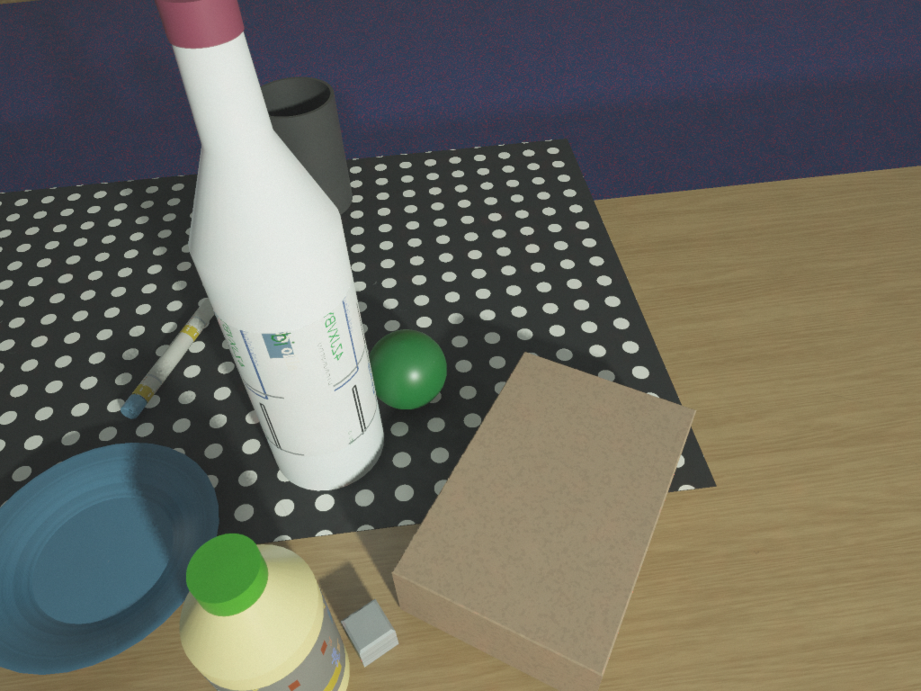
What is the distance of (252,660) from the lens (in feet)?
0.948

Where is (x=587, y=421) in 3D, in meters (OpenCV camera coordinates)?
(0.079, 0.047, 0.427)

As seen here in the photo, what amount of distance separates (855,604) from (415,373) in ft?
0.968

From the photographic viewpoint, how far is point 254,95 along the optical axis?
291 millimetres

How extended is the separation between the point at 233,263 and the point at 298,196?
4.3cm

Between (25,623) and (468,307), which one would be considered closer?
(25,623)

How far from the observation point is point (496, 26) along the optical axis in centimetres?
248.5

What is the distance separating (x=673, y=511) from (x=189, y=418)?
0.343m

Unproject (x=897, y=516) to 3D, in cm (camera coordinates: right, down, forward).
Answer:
(27.3, 10.6, 43.1)

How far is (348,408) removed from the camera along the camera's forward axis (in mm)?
412

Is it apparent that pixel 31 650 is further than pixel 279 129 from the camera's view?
No

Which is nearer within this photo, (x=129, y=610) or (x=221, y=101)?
(x=221, y=101)

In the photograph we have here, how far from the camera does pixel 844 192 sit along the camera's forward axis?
2.178ft

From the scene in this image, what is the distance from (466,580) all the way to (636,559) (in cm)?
9.1

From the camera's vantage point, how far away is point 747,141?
6.249 feet

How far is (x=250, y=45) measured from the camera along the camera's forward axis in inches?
96.48

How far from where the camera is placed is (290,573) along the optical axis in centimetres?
30.8
